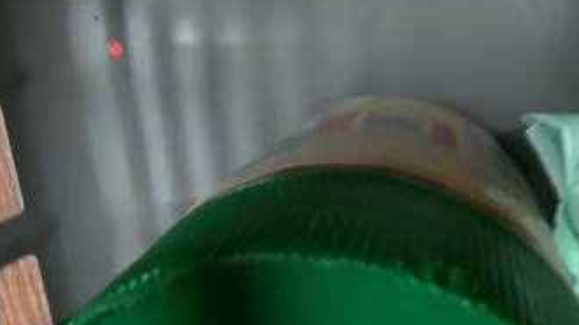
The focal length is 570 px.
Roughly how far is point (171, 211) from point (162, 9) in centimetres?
5.0

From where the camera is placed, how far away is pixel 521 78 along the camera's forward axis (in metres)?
0.118

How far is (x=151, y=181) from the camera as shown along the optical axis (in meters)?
0.151

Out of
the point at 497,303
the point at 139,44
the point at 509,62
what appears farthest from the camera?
the point at 139,44

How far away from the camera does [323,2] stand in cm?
12.6

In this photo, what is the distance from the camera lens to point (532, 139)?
0.102 m

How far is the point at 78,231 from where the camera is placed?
0.496 feet

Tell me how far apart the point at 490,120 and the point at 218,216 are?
8.1cm

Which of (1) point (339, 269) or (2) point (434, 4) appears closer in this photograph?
(1) point (339, 269)

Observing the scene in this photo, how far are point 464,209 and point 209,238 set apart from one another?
2.8 centimetres

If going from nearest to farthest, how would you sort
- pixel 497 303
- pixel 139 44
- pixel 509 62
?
pixel 497 303
pixel 509 62
pixel 139 44

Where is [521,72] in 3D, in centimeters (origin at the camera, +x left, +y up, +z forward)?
(-5.1, 2.0, 11.8)

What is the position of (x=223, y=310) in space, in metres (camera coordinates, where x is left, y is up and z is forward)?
(0.006, -0.013, 0.054)

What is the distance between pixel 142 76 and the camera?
14.4cm

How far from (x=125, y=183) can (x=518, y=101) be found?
9.8 centimetres

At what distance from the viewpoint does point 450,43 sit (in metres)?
0.121

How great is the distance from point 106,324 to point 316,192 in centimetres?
2.4

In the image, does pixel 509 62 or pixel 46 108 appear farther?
pixel 46 108

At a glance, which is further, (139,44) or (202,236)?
(139,44)

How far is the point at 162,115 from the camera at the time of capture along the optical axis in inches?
5.72

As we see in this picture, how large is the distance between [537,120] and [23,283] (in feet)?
0.385

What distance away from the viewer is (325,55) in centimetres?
13.0

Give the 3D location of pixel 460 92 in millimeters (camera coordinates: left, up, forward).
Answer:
(-38, 16, 123)
